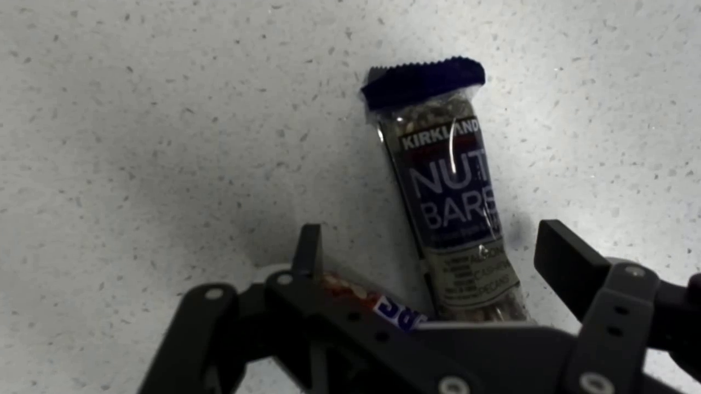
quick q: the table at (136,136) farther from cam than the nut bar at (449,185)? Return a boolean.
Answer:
true
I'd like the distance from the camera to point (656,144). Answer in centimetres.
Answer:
approx. 16.3 centimetres
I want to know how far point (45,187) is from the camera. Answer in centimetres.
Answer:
approx. 17.6 centimetres
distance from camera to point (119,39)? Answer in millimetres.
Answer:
approx. 165 millimetres
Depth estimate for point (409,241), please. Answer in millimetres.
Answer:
approx. 174 millimetres
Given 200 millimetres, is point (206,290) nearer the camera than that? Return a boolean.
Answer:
true
